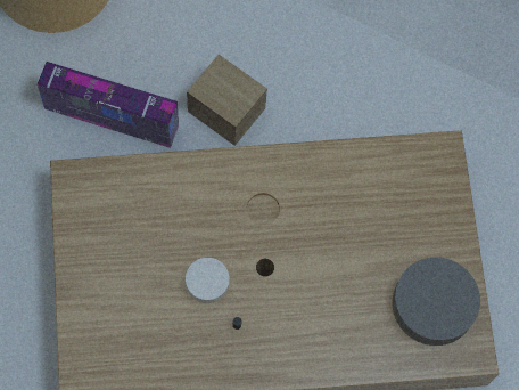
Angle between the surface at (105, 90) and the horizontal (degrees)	0
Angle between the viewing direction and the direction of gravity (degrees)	19
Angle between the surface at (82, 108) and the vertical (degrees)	0
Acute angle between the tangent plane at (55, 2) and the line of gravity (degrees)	1
